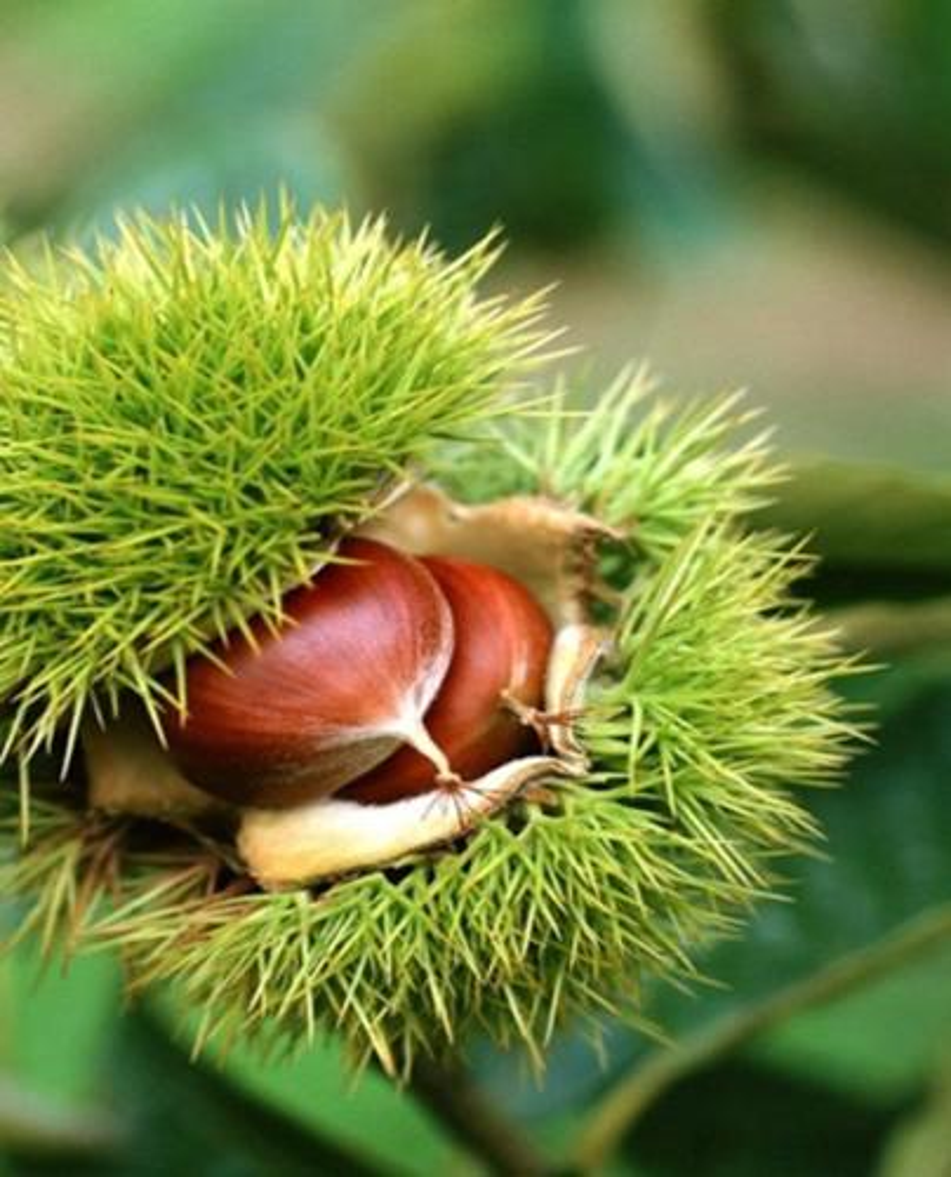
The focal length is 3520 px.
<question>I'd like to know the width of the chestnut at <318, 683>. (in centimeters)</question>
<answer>2.9cm or so.</answer>
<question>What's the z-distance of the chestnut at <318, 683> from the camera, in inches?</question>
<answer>I'd estimate 12.8in.</answer>
